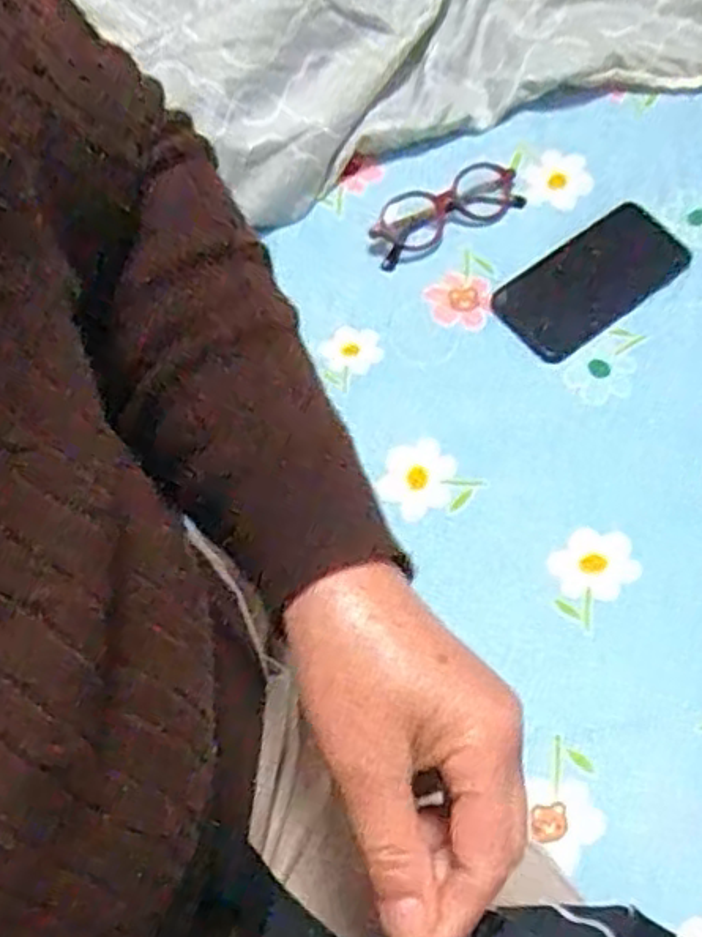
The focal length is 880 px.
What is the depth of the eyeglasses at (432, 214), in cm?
72.4
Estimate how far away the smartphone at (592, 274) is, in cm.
71.7
